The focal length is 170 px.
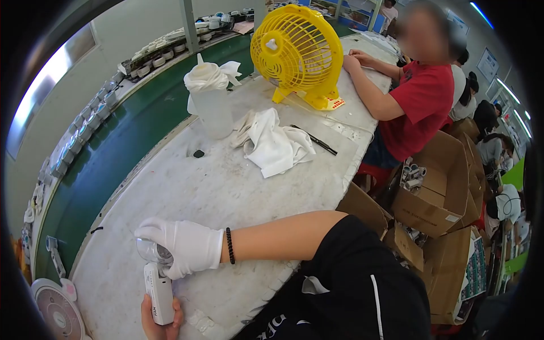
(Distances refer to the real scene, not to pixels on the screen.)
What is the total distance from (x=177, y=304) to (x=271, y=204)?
0.256m

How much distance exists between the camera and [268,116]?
0.357 metres

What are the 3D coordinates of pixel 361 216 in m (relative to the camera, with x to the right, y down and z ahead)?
(0.460, 0.234, 0.782)

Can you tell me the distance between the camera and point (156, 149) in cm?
37.7

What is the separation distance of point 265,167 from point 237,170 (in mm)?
58

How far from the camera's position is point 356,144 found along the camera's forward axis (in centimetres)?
40.7

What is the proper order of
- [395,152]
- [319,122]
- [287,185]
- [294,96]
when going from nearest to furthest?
[287,185], [319,122], [294,96], [395,152]

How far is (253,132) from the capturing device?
0.344 meters

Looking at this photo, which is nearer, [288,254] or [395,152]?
[288,254]

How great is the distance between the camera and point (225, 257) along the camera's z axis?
22.3 centimetres

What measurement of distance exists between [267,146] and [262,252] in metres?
0.207

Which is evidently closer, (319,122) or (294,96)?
(319,122)

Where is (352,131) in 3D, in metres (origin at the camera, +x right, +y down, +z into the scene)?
(0.216, -0.106, 0.429)

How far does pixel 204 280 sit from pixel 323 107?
19.38 inches

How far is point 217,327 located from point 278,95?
0.549m

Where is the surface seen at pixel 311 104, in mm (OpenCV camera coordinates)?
(111, -188, 464)

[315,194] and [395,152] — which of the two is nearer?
[315,194]

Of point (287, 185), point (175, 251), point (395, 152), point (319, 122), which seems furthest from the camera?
point (395, 152)

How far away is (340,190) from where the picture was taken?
335 millimetres

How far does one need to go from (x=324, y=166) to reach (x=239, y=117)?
23.6cm

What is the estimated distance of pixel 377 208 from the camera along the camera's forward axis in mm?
698

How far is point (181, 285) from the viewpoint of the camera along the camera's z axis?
23.5 centimetres

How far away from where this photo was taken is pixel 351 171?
14.44 inches
